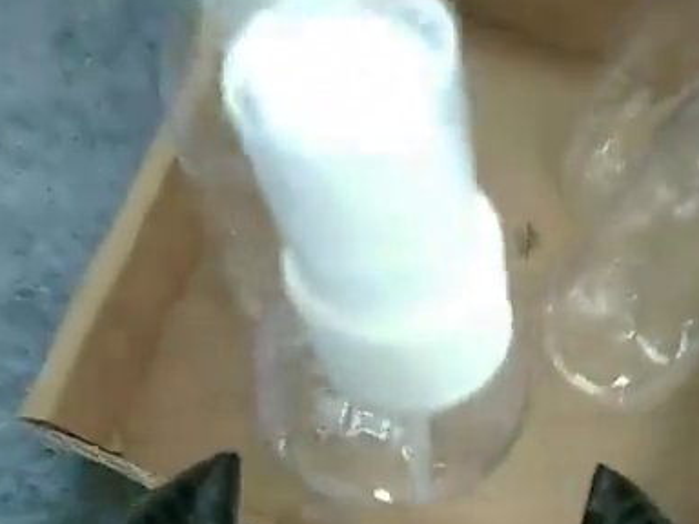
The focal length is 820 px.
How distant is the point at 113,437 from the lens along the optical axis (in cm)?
19.3

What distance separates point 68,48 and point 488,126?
118 mm

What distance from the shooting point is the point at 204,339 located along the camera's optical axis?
0.204 m

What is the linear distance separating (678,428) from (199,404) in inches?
4.58

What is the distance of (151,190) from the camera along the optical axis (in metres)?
0.174

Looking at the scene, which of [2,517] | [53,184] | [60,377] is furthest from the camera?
[53,184]

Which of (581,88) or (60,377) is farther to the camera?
(581,88)

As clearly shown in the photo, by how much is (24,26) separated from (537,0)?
14.0 cm

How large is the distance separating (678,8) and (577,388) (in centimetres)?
9.5

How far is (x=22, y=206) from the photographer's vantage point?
0.216 meters

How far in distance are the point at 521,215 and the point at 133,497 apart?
0.121 m

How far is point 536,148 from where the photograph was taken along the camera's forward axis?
0.223 metres

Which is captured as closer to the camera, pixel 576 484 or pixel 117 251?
pixel 117 251

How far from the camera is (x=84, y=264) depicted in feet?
0.692

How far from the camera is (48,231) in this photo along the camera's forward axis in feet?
0.701

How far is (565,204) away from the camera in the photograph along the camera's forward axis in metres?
0.218

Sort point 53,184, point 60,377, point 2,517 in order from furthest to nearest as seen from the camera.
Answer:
point 53,184
point 2,517
point 60,377

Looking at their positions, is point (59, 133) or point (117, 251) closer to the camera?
point (117, 251)

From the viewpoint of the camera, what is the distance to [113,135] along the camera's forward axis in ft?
0.733

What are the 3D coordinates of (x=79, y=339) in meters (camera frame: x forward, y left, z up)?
(0.162, 0.054, -0.015)

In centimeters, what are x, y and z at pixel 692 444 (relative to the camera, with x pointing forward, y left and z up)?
(19.8, -8.2, -4.4)

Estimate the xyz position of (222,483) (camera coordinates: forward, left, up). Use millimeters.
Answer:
(110, 17, -30)
